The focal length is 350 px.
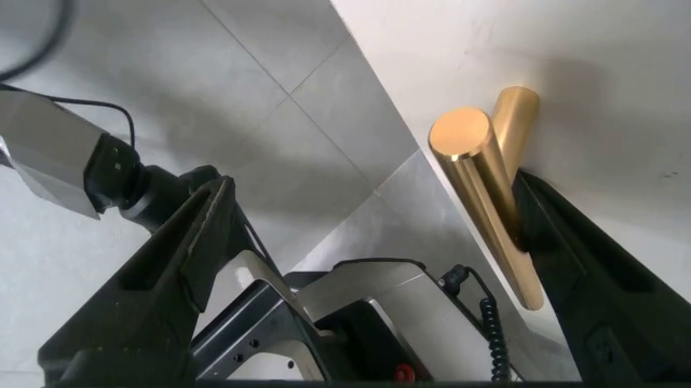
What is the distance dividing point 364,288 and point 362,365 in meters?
0.148

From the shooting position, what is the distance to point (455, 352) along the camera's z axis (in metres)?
0.673

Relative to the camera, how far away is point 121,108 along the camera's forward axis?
2.118ft

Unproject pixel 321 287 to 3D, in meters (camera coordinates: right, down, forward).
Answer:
(-0.047, 0.203, 0.765)

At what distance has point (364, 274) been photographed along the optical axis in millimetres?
747

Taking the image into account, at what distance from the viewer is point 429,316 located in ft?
2.282

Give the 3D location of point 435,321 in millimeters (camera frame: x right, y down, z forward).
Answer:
(178, 251, 691)

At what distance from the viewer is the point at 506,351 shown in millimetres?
658

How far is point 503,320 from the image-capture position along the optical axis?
0.702m

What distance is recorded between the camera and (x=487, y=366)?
2.157ft

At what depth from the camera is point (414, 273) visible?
0.720 meters

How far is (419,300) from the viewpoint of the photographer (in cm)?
70.6

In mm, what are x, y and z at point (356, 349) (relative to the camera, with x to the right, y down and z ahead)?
(26, 312, 706)
